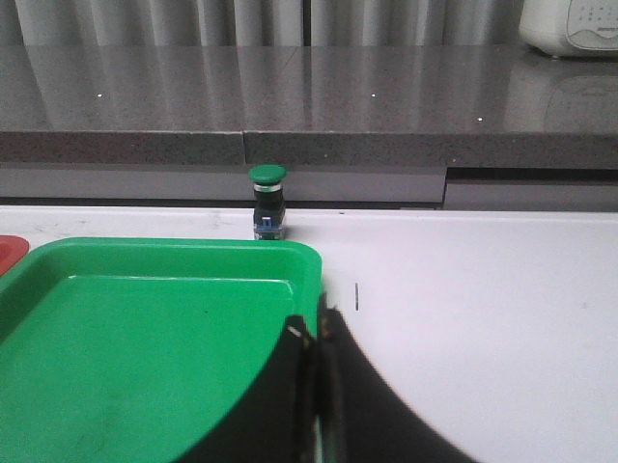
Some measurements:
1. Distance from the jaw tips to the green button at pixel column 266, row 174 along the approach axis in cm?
Approx. 35.0 centimeters.
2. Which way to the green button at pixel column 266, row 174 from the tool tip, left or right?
Going by the photo, left.
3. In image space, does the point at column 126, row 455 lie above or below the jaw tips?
The point at column 126, row 455 appears below the jaw tips in the image.
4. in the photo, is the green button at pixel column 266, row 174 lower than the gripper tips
No.
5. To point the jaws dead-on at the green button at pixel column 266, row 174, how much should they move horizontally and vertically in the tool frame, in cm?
You'd move 4.4 centimeters left and 4.9 centimeters down.
